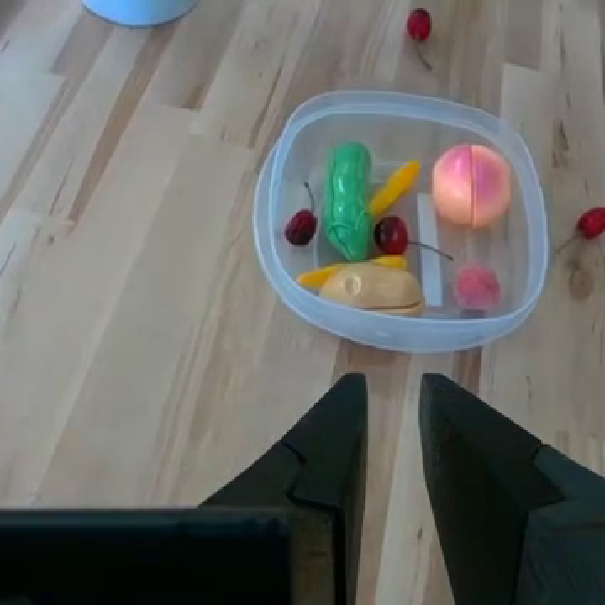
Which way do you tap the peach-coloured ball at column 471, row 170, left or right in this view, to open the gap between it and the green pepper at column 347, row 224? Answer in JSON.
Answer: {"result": "right"}
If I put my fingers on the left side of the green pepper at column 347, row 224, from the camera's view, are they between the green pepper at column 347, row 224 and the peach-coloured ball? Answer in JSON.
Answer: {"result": "no"}
